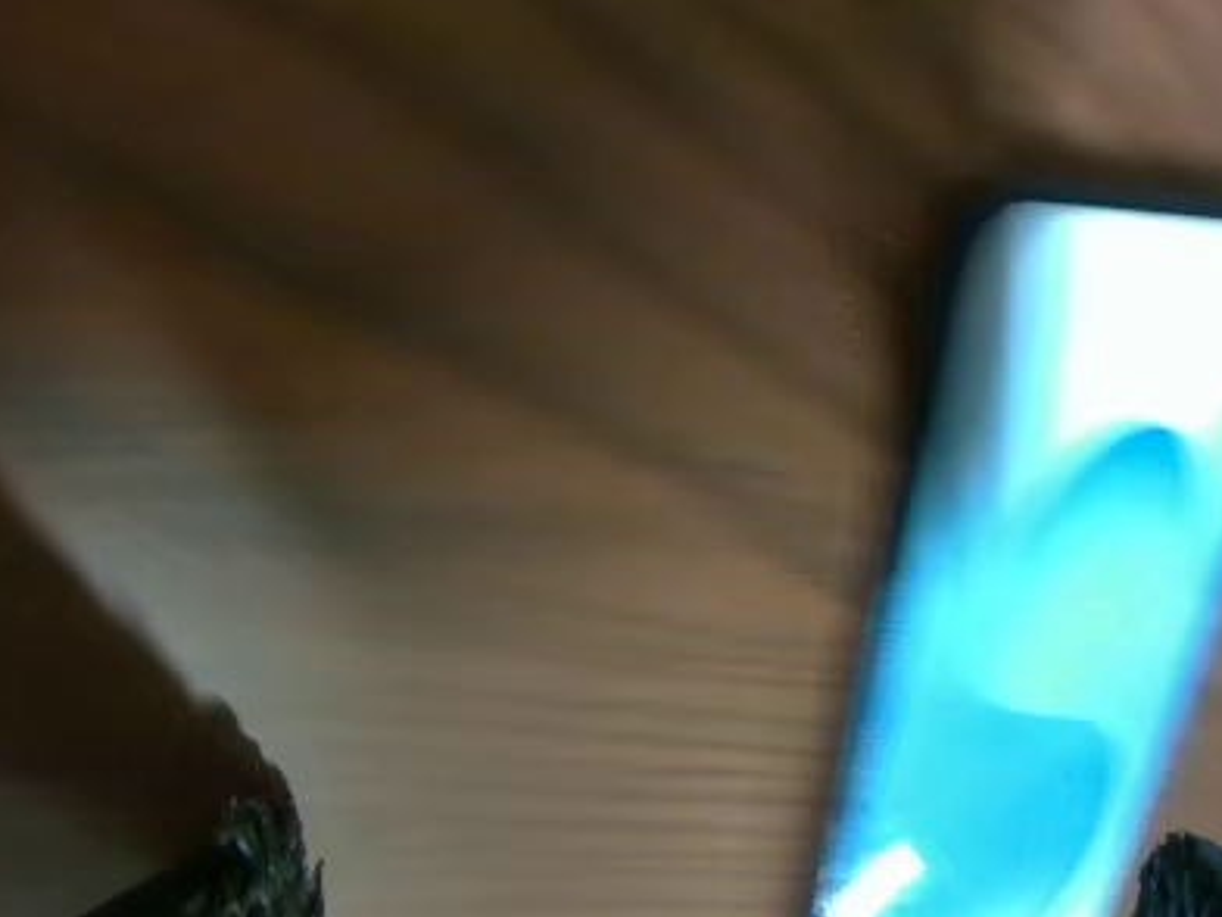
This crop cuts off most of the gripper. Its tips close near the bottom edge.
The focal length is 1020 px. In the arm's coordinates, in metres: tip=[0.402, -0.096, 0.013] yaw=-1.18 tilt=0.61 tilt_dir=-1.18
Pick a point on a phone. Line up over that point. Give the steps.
Phone: pixel (1142, 316)
Going straight down, the gripper lands at: (584, 755)
Error right in the picture ≈ 0.073 m
Error up in the picture ≈ 0.043 m
Picture right, in the arm's axes = (cos(yaw), sin(yaw)) = (cos(-1.18), sin(-1.18)) = (0.381, -0.925)
Picture up, in the arm's axes = (-sin(yaw), cos(yaw)) = (0.925, 0.381)
Move = error right · picture right + error up · picture up = 0.073 · (0.381, -0.925) + 0.043 · (0.925, 0.381) = (0.068, -0.051) m
New position = tip + move = (0.402, -0.096) + (0.068, -0.051) = (0.470, -0.147) m
Distance to move = √(0.068² + (-0.051)²) = 0.085 m
Lined up before the move (within 0.02 m)? 0.085 ≥ 0.02, so no
